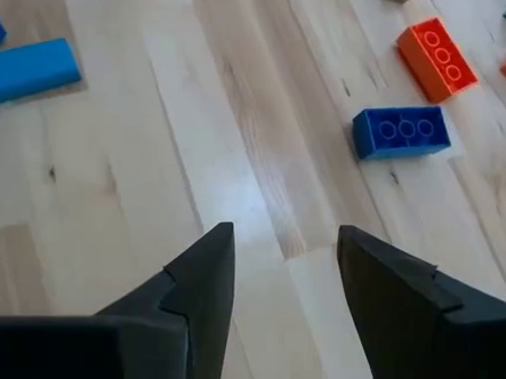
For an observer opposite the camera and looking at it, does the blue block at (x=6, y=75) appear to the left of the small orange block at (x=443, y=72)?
no
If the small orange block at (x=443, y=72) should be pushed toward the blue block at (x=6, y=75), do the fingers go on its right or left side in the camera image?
right
